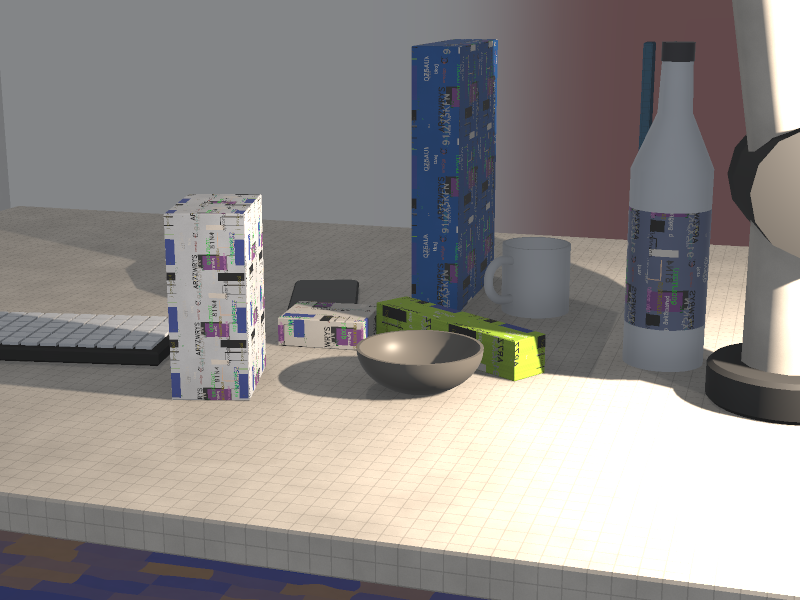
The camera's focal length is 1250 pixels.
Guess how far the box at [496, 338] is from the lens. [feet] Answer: I'd say 3.8 ft.
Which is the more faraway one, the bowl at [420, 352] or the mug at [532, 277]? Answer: The mug is the more distant one.
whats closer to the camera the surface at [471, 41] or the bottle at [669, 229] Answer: Closer: the bottle at [669, 229]
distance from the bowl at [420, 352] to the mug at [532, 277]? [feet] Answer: Looks like 0.8 ft.
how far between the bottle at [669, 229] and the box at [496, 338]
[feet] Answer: I get 0.6 ft.
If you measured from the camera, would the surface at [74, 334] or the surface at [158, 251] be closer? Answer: That's the surface at [74, 334].
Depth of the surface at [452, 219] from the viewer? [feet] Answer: Around 4.4 ft.
